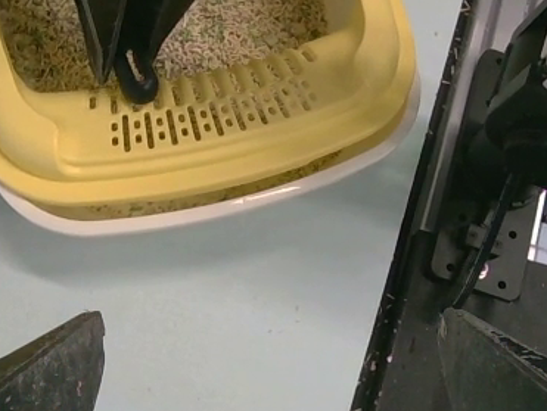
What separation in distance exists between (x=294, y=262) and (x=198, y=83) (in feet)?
0.464

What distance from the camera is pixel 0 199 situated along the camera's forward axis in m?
0.403

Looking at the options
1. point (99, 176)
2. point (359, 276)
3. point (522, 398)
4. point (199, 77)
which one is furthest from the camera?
point (359, 276)

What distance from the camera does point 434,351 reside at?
39.7 centimetres

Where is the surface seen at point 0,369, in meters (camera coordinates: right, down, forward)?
(-0.049, 0.029, 0.101)

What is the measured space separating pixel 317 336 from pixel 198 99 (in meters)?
0.178

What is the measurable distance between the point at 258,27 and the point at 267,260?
0.179 m

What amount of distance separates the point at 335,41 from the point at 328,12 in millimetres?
97

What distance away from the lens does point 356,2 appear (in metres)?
0.370

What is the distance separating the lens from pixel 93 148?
320 mm

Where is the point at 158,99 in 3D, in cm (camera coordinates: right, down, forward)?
(-6.7, -6.2, 34.3)

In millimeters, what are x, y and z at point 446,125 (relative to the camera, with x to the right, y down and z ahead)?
(134, -61, 452)

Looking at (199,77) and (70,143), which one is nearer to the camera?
(70,143)

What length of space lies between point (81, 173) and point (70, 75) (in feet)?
0.437

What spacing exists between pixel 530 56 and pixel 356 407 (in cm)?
24.5

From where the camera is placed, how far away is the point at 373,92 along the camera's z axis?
34.9 cm

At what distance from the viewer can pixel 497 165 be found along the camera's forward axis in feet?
1.296

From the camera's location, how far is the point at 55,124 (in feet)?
1.048

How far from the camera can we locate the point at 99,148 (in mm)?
320

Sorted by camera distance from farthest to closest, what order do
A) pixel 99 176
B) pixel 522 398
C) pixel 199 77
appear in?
pixel 199 77
pixel 99 176
pixel 522 398

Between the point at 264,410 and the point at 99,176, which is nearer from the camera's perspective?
the point at 99,176

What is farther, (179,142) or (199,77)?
(199,77)

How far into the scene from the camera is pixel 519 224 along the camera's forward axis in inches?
16.77
